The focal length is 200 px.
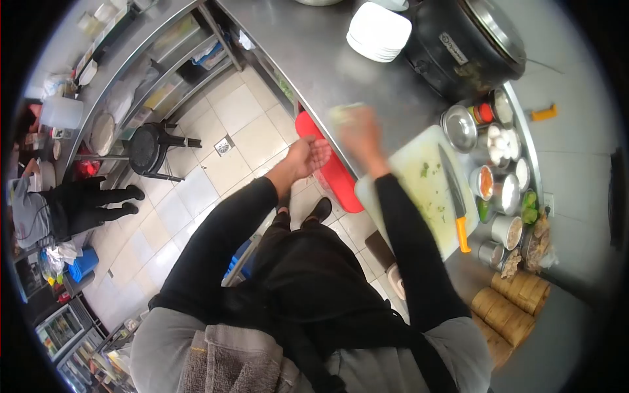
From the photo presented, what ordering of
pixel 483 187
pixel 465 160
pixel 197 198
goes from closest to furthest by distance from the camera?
pixel 483 187, pixel 465 160, pixel 197 198

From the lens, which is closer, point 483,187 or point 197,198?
point 483,187

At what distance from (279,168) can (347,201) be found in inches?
17.51

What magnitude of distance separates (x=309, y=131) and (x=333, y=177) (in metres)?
0.211

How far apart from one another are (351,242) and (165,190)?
1535 mm

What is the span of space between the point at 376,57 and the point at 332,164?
42.3cm

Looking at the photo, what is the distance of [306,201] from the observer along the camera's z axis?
135.3 centimetres

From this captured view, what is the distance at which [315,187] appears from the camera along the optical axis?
1351 millimetres

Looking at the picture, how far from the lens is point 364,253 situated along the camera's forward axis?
4.727 feet

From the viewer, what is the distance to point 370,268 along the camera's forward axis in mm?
1467

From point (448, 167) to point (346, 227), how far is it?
3.164ft

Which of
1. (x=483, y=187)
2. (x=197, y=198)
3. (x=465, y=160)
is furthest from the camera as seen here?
(x=197, y=198)

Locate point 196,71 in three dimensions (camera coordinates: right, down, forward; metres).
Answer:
(-0.808, -0.866, 0.983)

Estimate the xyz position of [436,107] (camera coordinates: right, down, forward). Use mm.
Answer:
(417, -317, 557)

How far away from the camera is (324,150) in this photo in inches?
20.66

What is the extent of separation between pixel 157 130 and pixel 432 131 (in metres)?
1.342

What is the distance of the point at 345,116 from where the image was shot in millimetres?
479

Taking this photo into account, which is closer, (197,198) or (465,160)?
(465,160)

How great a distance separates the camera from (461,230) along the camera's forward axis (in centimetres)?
53.0

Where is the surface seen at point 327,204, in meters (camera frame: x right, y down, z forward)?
(0.072, 0.034, 1.306)

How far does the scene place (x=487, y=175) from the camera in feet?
1.594

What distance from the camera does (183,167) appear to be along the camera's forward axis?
128.7 centimetres
